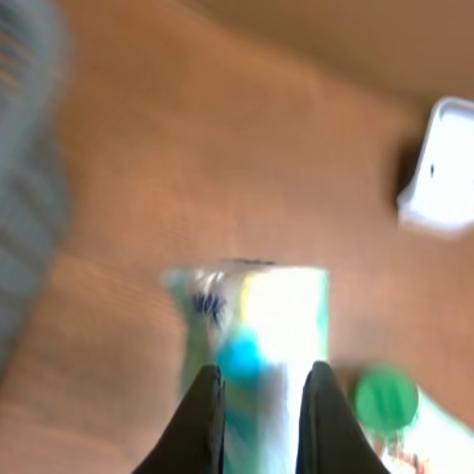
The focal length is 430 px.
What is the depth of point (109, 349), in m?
0.464
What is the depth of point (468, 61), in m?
0.514
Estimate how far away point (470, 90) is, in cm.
54.8
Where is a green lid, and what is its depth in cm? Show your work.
Position in the image: (387, 390)
Opposite edges: (362, 376), (408, 423)
Apparent span = √((408 - 362)² + (423 - 376)²) = 66 px
Physical span ≈ 6.2 cm
Depth = focal length × physical span / apparent span = 430 × 6.2 / 66 = 40.4 cm
